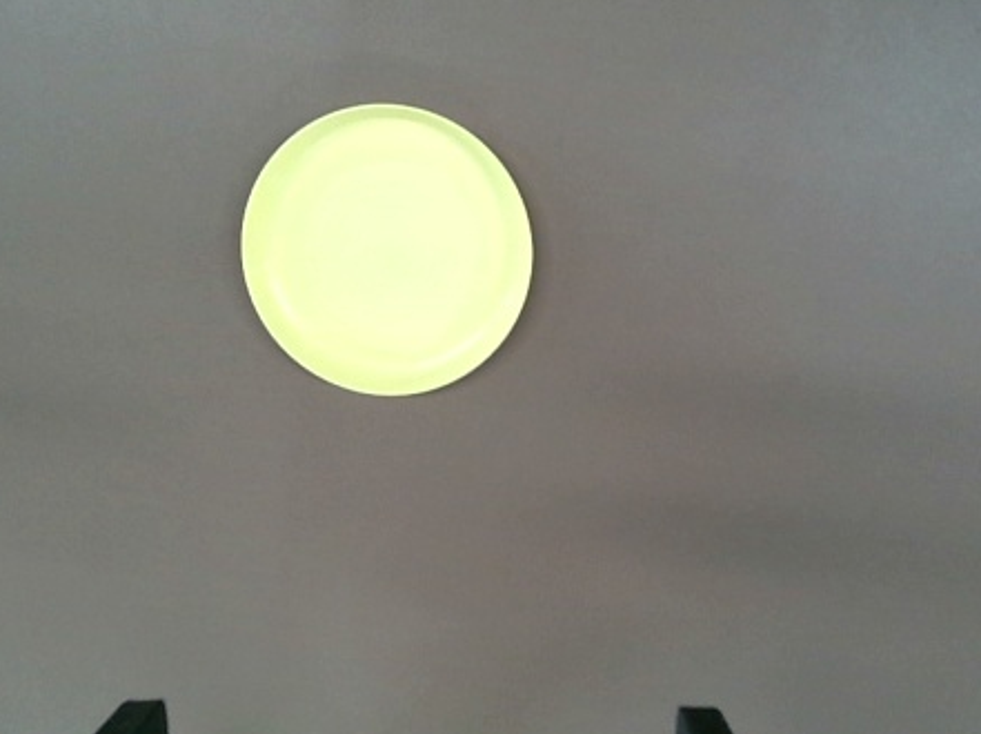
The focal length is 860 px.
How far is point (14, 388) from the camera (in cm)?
59.2
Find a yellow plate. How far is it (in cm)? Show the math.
Location: (385, 234)
Endpoints: (387, 105), (387, 394)
Size in pixels = 394 - 105 = 289 px
Physical size ~ 18.6 cm
Distance from the camera = focal length * physical size / size in pixels = 860 * 18.6 / 289 = 55.3 cm
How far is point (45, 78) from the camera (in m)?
0.530
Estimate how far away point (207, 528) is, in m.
0.627
